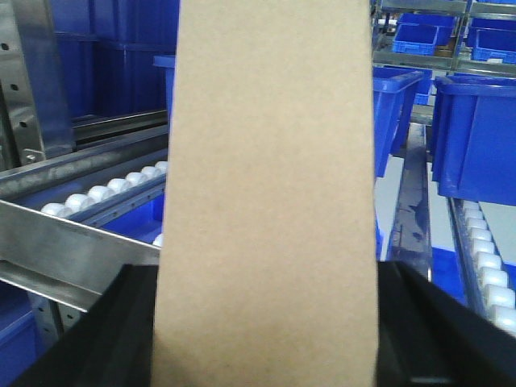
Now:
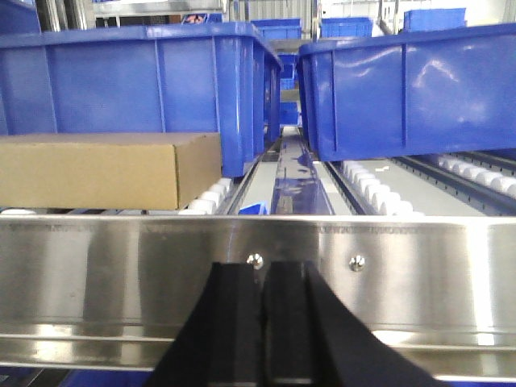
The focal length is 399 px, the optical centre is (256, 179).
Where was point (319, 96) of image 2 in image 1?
[453, 135]
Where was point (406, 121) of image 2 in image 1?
out of view
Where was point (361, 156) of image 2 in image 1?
[483, 199]
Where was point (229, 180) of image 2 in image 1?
hidden
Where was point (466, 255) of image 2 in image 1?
out of view
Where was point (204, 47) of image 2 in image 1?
hidden
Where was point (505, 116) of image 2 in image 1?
out of view
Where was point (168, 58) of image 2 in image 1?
hidden
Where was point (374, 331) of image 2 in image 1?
out of view
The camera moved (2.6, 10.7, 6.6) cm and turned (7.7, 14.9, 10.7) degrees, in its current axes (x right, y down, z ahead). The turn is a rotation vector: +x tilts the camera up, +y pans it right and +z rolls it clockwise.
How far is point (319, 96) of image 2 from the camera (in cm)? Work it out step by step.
Match in image 1: (453, 135)
Lens distortion: small
Without the rotation = (453, 135) rotated by (-7.7, -14.9, -10.7) degrees = (330, 167)
Shift in y = 167 - 96 = 71 px
Pixels from centre = 167 - 179 = -12 px
Depth = (focal length * move down - pixels from centre * move ahead) / shift = (399 * 10.7 - (-12) * 6.6) / 71 = (4269.3 - (-79.2)) / 71 = 4348.5 / 71 = 61.2 cm
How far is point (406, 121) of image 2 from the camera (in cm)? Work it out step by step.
Match in image 1: out of view, so can't triangulate
Depth ~ 60.2 cm
